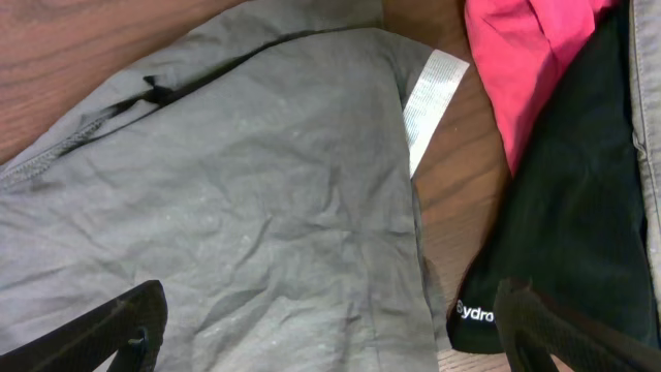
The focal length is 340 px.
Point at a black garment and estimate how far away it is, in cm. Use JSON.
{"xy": [565, 244], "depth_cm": 24.0}
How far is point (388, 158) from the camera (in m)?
0.247
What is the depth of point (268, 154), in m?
0.249
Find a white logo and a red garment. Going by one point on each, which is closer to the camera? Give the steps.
White logo: pixel (471, 313), depth ≈ 25.6 cm
Red garment: pixel (529, 34), depth ≈ 22.7 cm
Compare the depths: 22.7 < 25.6
Answer: red garment
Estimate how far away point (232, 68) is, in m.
0.244
